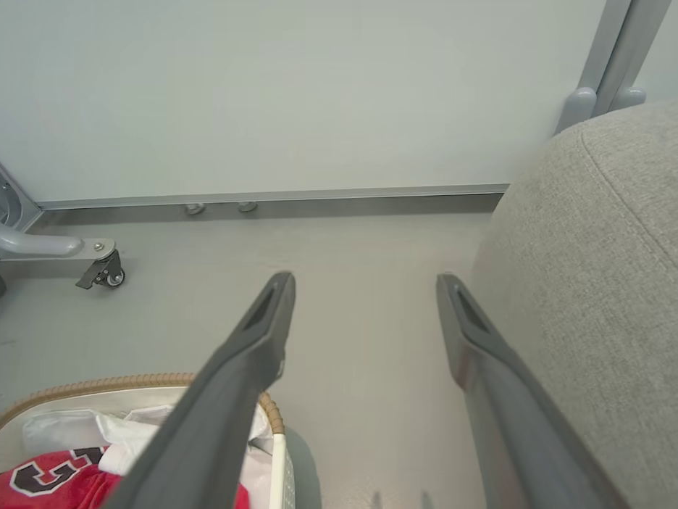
Estimate the distance from the camera to point (x=583, y=263). Answer in millimetres. Just the number.
195

Say the depth of point (x=265, y=90). Answer in millimetres. Just the number.
499

Please estimate how far point (x=419, y=32) lies from point (x=583, y=263). Answer in millimetres. Just the number.
367

How far is point (x=419, y=32) from where the picture was taken? Answer in millimetres. Just the number.
430

Of point (x=271, y=160) and point (x=347, y=44), which is a longer way from the camera?
point (x=271, y=160)

Estimate the camera's range to point (x=635, y=426). Answer in millimetres. Just the number.
147

